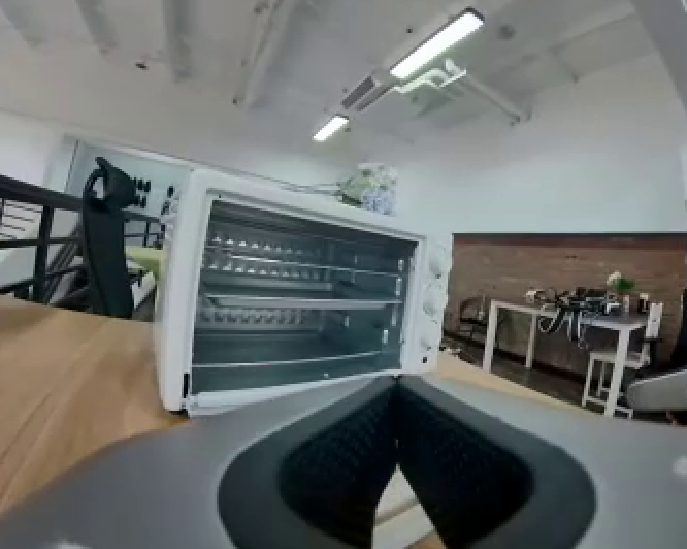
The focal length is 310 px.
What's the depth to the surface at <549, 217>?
About 2.74 m
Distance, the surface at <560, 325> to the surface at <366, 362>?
About 2.07 m
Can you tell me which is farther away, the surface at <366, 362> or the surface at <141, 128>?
The surface at <141, 128>
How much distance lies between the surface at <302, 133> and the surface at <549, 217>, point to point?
About 4.72 m
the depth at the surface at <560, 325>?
About 1.91 m
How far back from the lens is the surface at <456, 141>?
About 4.05 m
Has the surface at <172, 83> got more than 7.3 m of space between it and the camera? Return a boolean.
False
